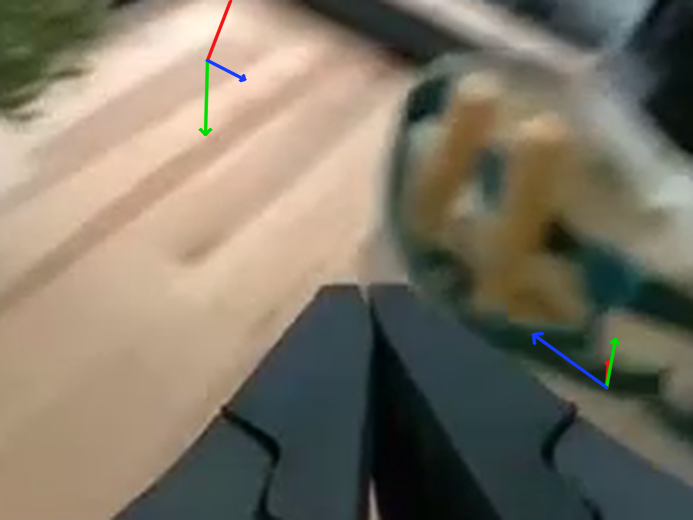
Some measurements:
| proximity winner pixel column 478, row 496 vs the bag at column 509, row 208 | pixel column 478, row 496 |
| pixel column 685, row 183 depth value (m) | 0.442 |
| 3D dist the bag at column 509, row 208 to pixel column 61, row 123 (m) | 0.299 |
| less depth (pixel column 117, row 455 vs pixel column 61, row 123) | pixel column 117, row 455 |
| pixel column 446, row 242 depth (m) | 0.402 |
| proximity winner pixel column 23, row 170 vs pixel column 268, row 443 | pixel column 268, row 443 |
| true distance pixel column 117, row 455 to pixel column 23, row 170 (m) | 0.187 |
